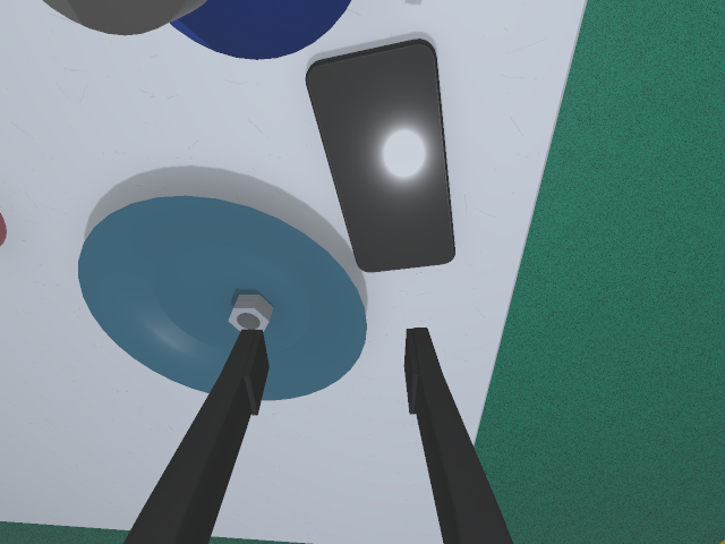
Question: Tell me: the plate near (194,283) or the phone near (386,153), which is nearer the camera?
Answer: The phone.

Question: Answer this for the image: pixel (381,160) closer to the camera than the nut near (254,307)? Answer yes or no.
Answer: Yes.

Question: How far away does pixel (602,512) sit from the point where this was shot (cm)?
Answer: ~213.3 cm.

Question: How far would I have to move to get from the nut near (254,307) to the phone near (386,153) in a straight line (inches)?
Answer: ~6.8 in.

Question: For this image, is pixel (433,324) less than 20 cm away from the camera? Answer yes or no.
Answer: No.

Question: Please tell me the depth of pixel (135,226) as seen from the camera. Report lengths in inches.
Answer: ~12.6 in.

